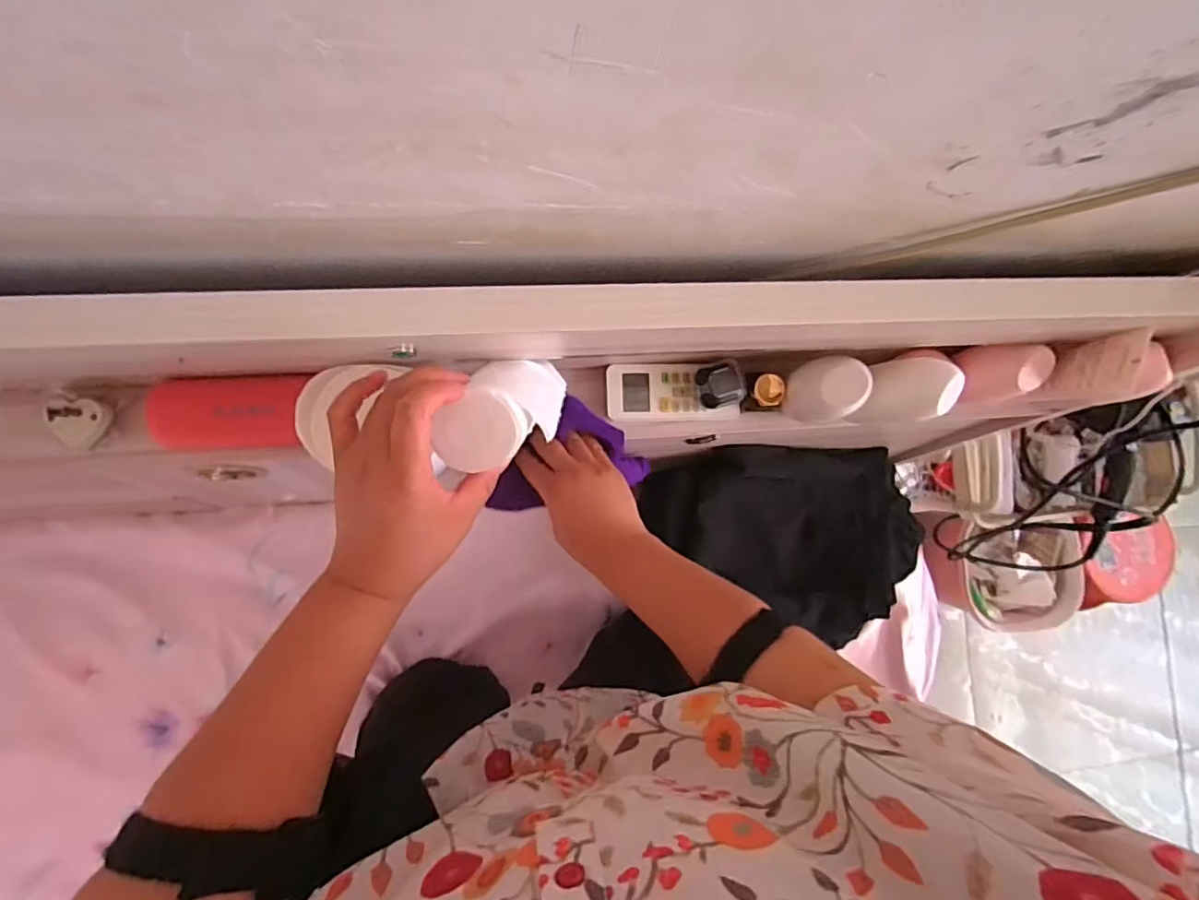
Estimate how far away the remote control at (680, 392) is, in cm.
55.2
